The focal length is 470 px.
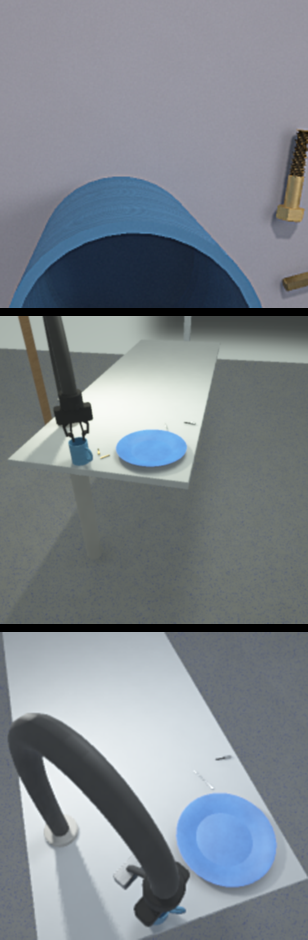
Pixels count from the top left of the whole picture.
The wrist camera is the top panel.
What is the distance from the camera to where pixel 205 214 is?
19.9cm

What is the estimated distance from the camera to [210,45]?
0.193m

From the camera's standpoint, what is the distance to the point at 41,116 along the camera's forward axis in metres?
0.187

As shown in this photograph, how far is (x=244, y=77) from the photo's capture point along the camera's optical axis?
0.196 meters

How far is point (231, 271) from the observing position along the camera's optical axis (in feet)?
0.385

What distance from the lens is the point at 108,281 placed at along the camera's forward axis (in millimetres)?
192

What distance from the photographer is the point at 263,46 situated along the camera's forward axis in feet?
0.641

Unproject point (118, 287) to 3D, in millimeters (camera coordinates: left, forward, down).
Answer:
(15, 193, 56)

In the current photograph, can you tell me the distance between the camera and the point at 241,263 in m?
0.202

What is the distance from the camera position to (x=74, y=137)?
0.190m

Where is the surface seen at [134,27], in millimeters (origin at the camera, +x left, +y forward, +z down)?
(8, 189, -50)

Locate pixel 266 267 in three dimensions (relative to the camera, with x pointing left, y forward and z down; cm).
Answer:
(-4.7, 20.4, 4.8)
